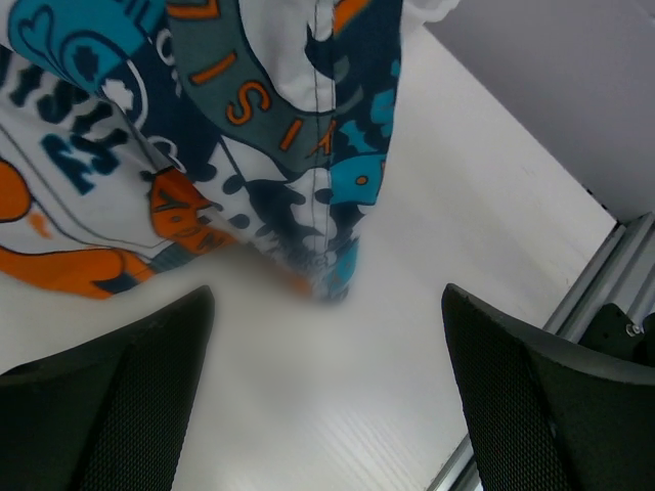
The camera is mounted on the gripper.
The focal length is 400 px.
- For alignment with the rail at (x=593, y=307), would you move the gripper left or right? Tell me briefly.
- Compared with the jaws, the rail at (x=593, y=307) is off to the right.
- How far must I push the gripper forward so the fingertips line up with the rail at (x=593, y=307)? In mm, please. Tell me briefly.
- To be level with the rail at (x=593, y=307), the gripper must still advance 152 millimetres.
